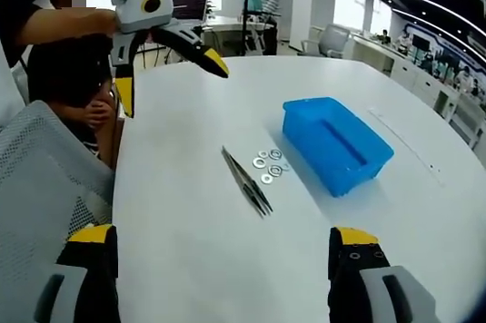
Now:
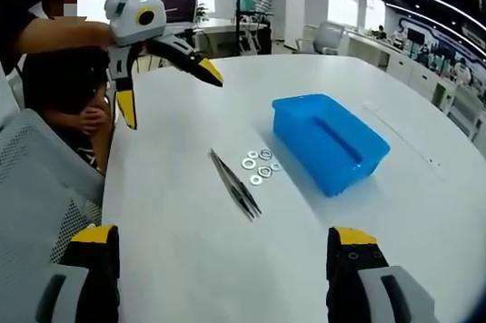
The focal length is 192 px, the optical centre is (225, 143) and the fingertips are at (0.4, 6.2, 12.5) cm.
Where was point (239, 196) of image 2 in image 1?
[251, 194]
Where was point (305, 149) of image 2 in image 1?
[314, 150]
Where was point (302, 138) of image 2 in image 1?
[311, 140]
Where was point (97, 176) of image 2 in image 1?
[107, 171]
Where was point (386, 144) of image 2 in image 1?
[390, 149]
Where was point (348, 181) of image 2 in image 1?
[353, 183]
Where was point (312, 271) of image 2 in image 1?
[314, 271]
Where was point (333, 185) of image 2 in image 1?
[339, 186]
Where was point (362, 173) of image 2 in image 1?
[366, 176]
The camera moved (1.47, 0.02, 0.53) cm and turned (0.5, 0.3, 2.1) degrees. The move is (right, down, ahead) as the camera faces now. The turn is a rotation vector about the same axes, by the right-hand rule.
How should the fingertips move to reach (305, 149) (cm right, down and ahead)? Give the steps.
In image 1: (314, 150)
Lens distortion: small
Corrected for the turn = (314, 150) rotated by (-0.5, -0.3, -2.1) degrees = (313, 148)
Shift in x = 313 - 305 = 8 px, too small to triangulate
Estimated depth: about 23.8 cm
Right of the camera: about 10.6 cm
Down from the camera: about 0.8 cm
From the fingertips = (right, down, depth) - fingertips = (10.6, 0.8, 23.8) - (0.4, 6.2, 12.5) = (10.2, -5.4, 11.3) cm
Is that point where the fingertips would close? no
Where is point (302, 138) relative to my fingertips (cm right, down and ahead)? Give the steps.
In image 1: (311, 140)
Lens distortion: small
Corrected for the turn = (311, 140) rotated by (-0.5, -0.3, -2.1) degrees = (310, 139)
Shift in x = 310 - 302 = 8 px, too small to triangulate
Estimated depth: about 23.8 cm
Right of the camera: about 10.2 cm
Down from the camera: about -0.7 cm
From the fingertips = (right, down, depth) - fingertips = (10.2, -0.7, 23.8) - (0.4, 6.2, 12.5) = (9.8, -6.9, 11.3) cm
Is that point where the fingertips would close? no
